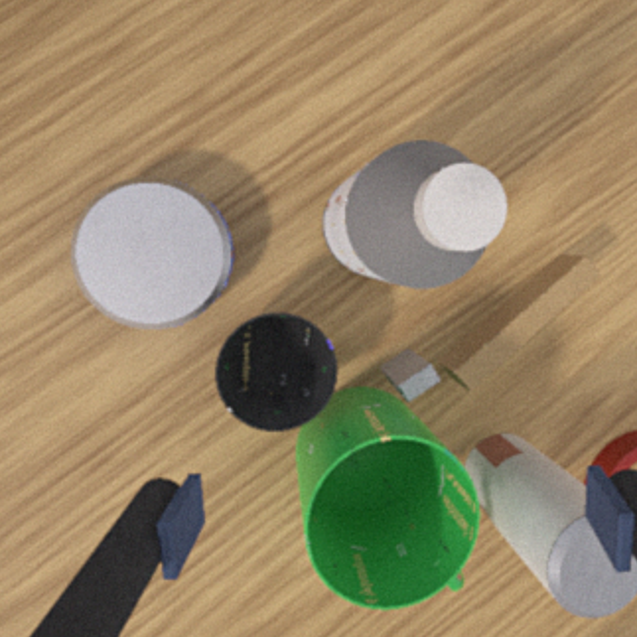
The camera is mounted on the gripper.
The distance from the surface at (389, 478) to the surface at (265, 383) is 104 mm.
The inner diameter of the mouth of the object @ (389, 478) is 83 mm.
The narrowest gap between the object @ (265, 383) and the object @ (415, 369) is 34 mm.
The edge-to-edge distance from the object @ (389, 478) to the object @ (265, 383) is 8 mm.
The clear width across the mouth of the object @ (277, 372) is 64 mm.
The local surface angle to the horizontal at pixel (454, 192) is 0 deg.
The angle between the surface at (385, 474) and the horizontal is 0 deg.
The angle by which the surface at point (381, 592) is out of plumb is 0 deg.
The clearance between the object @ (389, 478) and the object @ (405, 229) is 72 mm.
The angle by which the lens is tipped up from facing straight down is 8 deg.
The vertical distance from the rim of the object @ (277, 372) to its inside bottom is 50 mm.
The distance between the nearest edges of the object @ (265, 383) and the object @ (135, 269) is 20 mm.
